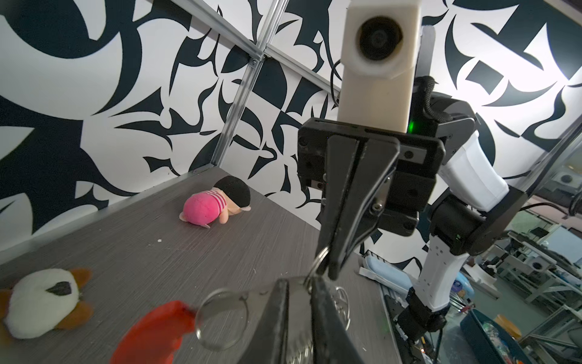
Tell me how far into the scene the spot at pixel column 205, row 17 sits, measured from the camera. [cm] Number only.
Answer:
41.1
From the camera's point of view, is the pink doll at column 206, row 208 or the spot at pixel column 533, row 165 farther away?
Answer:
spot at pixel column 533, row 165
Could you estimate how much farther the spot at pixel column 188, row 254 is from the camera than the spot at pixel column 439, row 143, in cm? Number only.
Answer:
29.9
Tell me the depth offset from the spot at pixel column 415, row 173 to the spot at pixel column 476, row 234. [cm] Number only.
Answer:
21.0
How far is the spot at pixel column 513, row 173 from me, looking through this camera, in cm? Number only.
Answer:
71.7
Straight-line distance, the pink doll at column 206, row 208 to the spot at pixel column 476, row 234, in cm? Number only.
Answer:
54.3
If you measured straight from the spot at pixel column 415, row 173 to the spot at pixel column 533, row 165 with a ruler, what would you get, in cm? Number only.
Answer:
92.1
